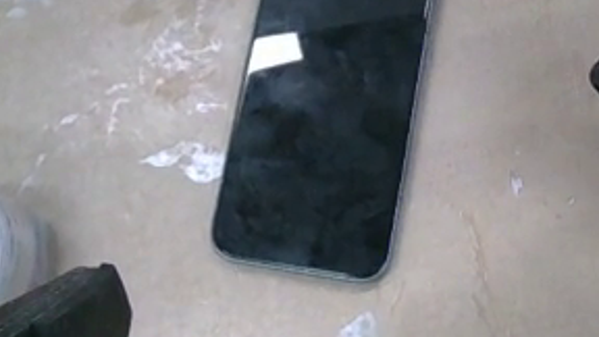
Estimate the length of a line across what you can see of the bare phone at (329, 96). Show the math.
Actual size ≈ 6.9 cm
Edges: (243, 82), (413, 111)
Size in pixels = √((413 - 243)² + (111 - 82)²) = 172 px
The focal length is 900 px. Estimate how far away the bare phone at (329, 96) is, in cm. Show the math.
Distance = focal length · actual size / size in pixels = 900 · 6.9 / 172 = 36.1 cm
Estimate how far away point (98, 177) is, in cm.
35.5
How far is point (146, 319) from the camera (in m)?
0.342
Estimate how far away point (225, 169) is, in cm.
35.0
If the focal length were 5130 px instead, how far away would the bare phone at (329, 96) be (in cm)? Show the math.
Distance = focal length · actual size / size in pixels = 5130 · 6.9 / 172 = 205.8 cm
